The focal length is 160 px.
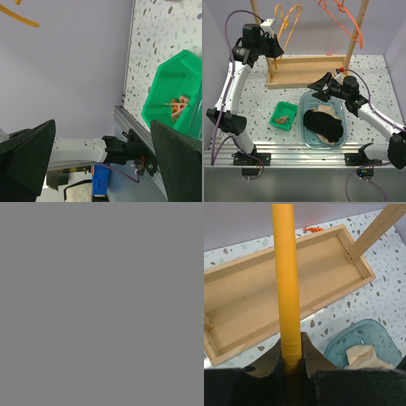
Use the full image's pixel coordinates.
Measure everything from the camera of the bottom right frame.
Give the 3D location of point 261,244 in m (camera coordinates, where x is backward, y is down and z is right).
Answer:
(-0.552, -0.205, -0.147)

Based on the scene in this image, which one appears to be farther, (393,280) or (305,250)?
(393,280)

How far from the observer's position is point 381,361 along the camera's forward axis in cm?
49.5

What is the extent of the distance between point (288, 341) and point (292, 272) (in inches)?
1.41

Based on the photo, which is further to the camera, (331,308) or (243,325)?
(331,308)

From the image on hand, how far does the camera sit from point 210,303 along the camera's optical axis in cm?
45.6

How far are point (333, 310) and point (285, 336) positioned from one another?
0.489m

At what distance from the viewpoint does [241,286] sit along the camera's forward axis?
492 mm

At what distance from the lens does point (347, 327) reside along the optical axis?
1.841ft

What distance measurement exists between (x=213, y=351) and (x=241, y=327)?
9.7 centimetres

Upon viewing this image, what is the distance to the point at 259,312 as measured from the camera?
487 mm

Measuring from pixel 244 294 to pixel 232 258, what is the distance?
127 mm

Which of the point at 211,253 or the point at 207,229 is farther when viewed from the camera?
the point at 211,253

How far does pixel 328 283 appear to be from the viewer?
577 millimetres

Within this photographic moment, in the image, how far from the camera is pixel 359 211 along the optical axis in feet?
2.296

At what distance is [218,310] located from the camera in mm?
458

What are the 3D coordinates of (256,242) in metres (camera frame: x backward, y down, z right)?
(-0.549, -0.208, -0.162)

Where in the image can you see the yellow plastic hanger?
[284, 267]
